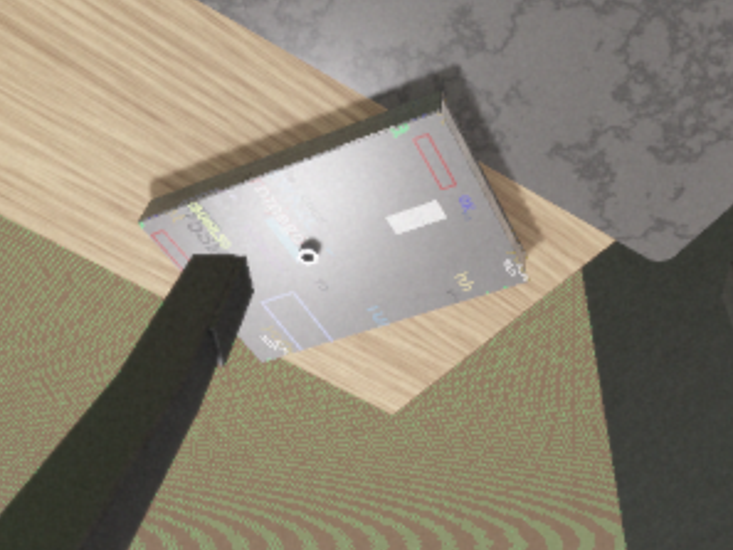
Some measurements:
Find the distance between pixel (675, 442) and the camera.
A: 76.5cm
B: 43.9cm
C: 133.4cm
D: 25.2cm
=> A
Give the depth of the book at (364, 220) relative to the camera.
A: 144.0cm
B: 83.5cm
C: 48.4cm
D: 248.6cm
=> C
Which object has the greater depth, pixel (665, 432) or pixel (546, 16)?
A: pixel (665, 432)
B: pixel (546, 16)
=> A
how far pixel (487, 233) from the book at (364, 220)
A: 33.1cm
B: 67.0cm
C: 16.3cm
D: 8.1cm
=> D
Say the depth of pixel (55, 371).
A: 112.0cm
B: 67.1cm
C: 40.2cm
D: 186.8cm
=> D
distance from camera to pixel (401, 272)?
A: 51.1cm
B: 16.7cm
C: 29.2cm
=> A
